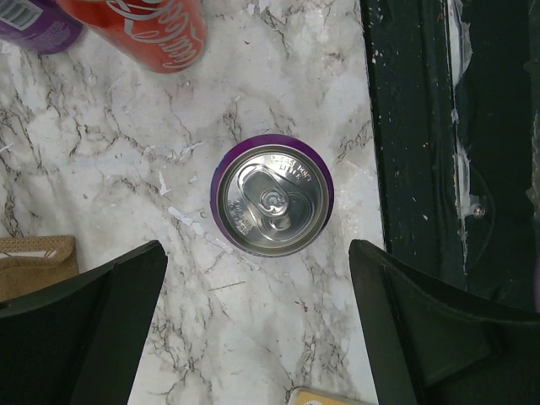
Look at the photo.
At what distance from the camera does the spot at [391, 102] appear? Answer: 10.4 inches
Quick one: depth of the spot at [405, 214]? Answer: 11.0 inches
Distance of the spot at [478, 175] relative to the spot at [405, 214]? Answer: 2.7 inches
